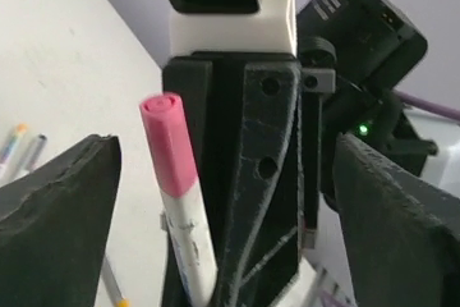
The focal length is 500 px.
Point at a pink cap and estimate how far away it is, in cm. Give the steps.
Pixel: (162, 111)
Opposite edges: (150, 150), (189, 141)
Span in the image = sqrt((189 - 150)^2 + (150 - 141)^2) = 40 px
Actual span ≈ 1.1 cm
Distance from the camera = focal length * actual span / span in the image = 500 * 1.1 / 40 = 13.8 cm
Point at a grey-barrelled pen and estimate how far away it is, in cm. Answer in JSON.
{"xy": [116, 291], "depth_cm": 45.2}
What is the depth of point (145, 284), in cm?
49.0
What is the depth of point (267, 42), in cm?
22.6
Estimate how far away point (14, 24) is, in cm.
61.9
